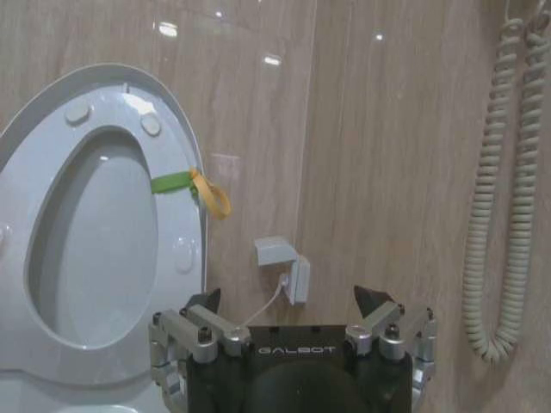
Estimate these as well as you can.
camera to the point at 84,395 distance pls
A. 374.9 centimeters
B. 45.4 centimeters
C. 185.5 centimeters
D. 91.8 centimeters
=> B. 45.4 centimeters
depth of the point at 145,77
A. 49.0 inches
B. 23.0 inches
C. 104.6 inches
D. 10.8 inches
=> B. 23.0 inches
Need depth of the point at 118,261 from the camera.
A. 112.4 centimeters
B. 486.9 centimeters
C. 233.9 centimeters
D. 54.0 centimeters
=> D. 54.0 centimeters
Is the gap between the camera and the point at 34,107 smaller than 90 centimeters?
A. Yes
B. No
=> A. Yes
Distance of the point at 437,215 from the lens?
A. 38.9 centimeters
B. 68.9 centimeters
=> A. 38.9 centimeters
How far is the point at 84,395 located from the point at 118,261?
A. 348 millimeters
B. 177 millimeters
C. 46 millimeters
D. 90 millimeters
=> B. 177 millimeters
